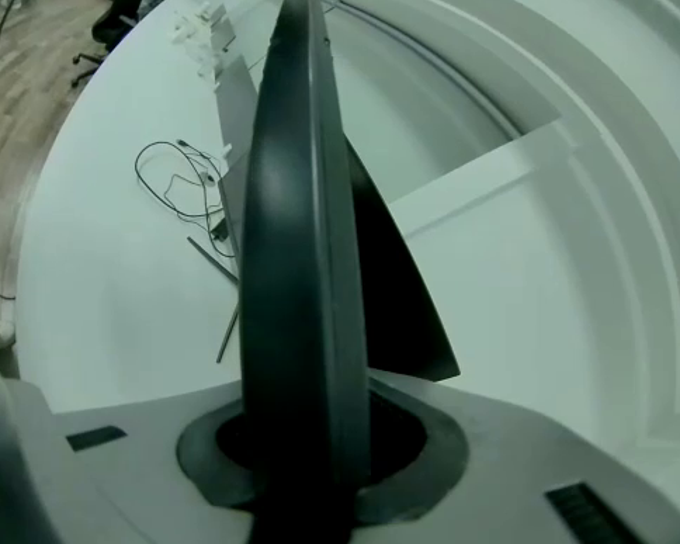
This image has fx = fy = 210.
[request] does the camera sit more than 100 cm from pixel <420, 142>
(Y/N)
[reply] N
